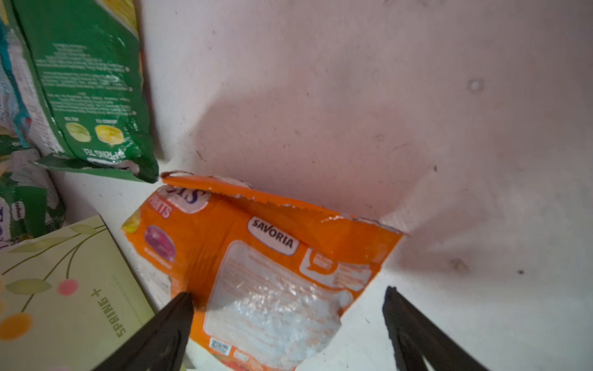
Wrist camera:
[request] In three-dimensional space, how far apart are the spot at pixel (515, 219) and the spot at pixel (515, 16)?
A: 1.3 inches
B: 0.3 inches
C: 2.6 inches
D: 0.7 inches
[reply] C
[request] Q: distance between the spot at pixel (337, 154) and the spot at pixel (308, 70)?
A: 0.8 inches
B: 1.5 inches
[reply] B
[request] What distance is the spot at pixel (515, 16) from the camera at?
A: 0.5 inches
B: 0.9 inches
C: 1.5 inches
D: 2.5 inches
[reply] D
[request] If you stretched a string from the spot at pixel (404, 154) straight to the spot at pixel (312, 258), how long would it be?
A: 0.5 inches
B: 1.0 inches
C: 2.2 inches
[reply] C
[request] How far is the spot at pixel (515, 219) from me, looking through this camera?
A: 3.1 inches
B: 1.8 inches
[reply] A
[request] The spot at pixel (337, 154) is how far from the camera?
A: 3.9 inches
B: 2.2 inches
[reply] A
